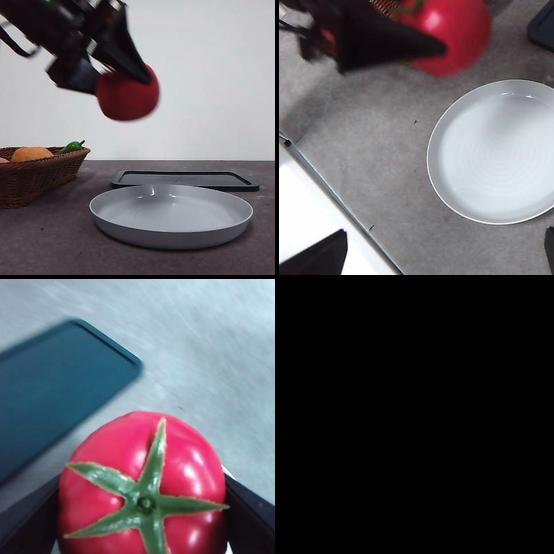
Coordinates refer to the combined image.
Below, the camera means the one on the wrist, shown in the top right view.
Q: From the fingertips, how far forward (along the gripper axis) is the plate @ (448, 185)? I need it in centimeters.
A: Roughly 23.9 cm
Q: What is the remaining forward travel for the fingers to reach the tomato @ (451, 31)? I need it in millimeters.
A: Roughly 152 mm
